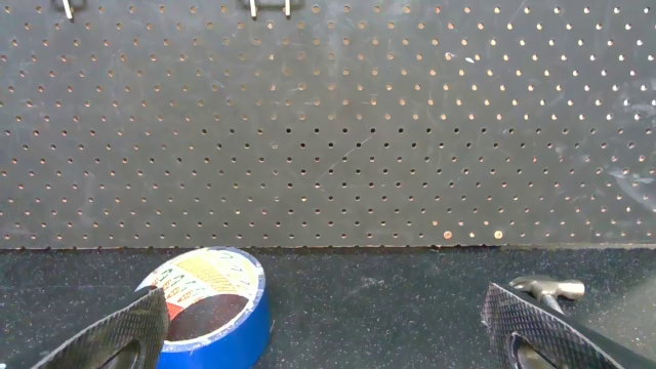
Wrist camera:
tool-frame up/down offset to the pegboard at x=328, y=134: 3 cm down.
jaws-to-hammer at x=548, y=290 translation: 18 cm right, 13 cm down, 13 cm forward.
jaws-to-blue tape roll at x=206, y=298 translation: 10 cm left, 14 cm down, 12 cm forward.
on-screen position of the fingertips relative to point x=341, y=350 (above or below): Above.
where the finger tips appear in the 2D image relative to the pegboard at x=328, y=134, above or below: Below.
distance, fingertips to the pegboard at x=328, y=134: 22 cm.
